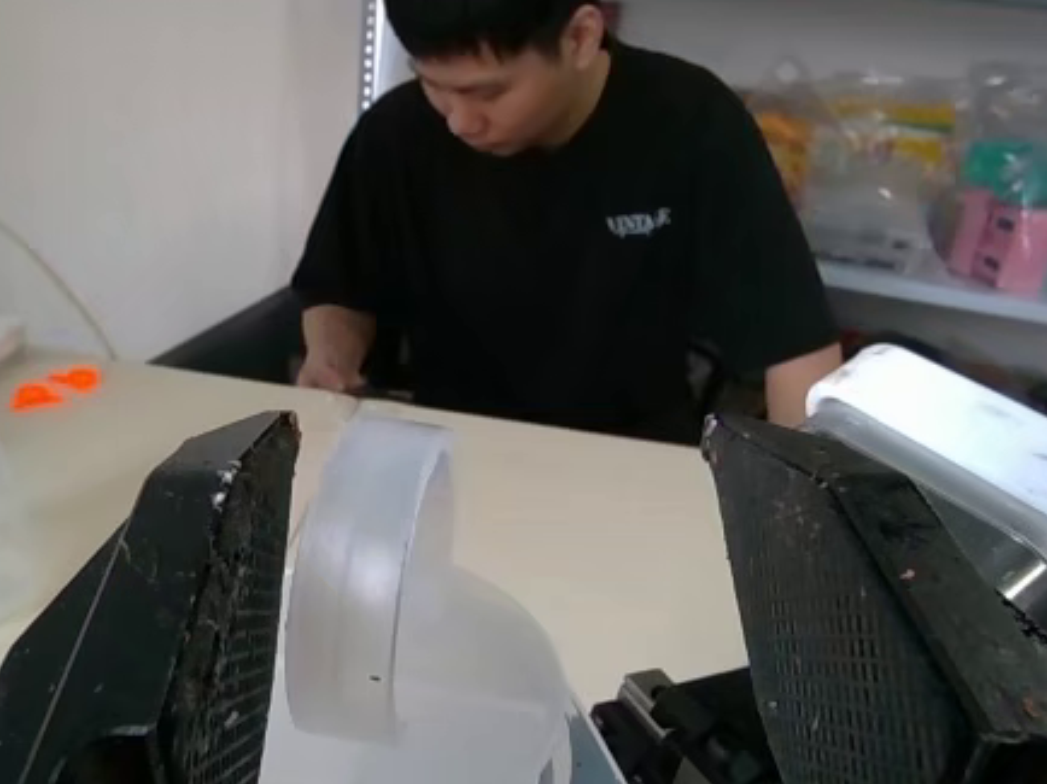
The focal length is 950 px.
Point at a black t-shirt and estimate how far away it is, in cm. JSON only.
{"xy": [551, 281], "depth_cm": 96.7}
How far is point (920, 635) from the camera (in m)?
0.063
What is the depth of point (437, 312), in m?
1.032
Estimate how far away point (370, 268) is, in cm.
103.9
